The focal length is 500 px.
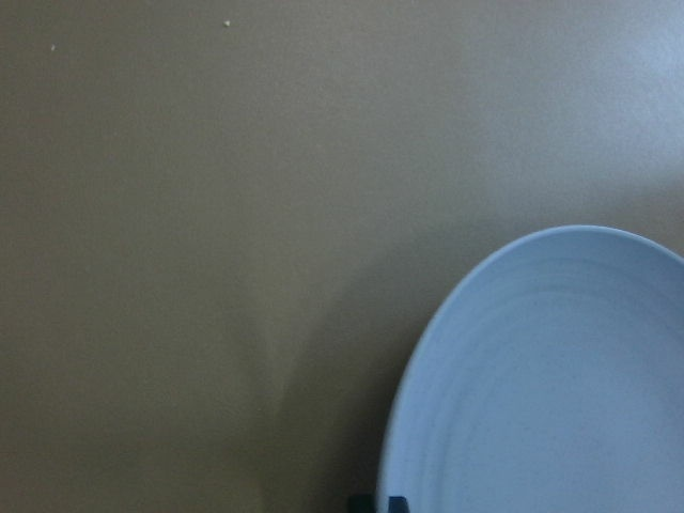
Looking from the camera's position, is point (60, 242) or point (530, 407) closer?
point (60, 242)

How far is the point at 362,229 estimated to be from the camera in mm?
204

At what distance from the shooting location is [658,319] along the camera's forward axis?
0.225 metres

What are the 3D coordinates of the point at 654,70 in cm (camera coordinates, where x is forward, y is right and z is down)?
(29.4, 18.5, -11.3)

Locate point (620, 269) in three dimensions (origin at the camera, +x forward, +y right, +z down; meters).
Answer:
(0.215, 0.121, 0.005)

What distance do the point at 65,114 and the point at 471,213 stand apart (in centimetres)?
16.6

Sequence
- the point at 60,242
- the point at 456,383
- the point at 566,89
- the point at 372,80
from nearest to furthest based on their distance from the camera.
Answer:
1. the point at 60,242
2. the point at 456,383
3. the point at 372,80
4. the point at 566,89

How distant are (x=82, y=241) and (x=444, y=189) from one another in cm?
14.6

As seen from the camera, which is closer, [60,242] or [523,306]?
[60,242]

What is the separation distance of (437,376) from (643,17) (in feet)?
0.890

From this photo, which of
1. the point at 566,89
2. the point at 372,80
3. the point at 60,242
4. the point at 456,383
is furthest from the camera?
the point at 566,89

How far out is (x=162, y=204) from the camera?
18.0 centimetres

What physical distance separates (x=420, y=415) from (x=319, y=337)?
0.151 feet

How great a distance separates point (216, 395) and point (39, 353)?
5.7 cm

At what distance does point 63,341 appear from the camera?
159mm

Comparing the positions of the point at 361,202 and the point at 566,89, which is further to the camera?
the point at 566,89

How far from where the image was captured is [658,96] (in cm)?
28.9

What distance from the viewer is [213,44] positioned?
7.95 inches

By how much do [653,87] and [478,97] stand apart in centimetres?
12.7

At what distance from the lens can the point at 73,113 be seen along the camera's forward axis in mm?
177

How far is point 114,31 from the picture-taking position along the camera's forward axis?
18.9 centimetres

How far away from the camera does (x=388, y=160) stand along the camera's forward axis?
0.709 ft

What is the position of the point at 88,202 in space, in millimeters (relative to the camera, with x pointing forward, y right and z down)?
(171, -88, -20)
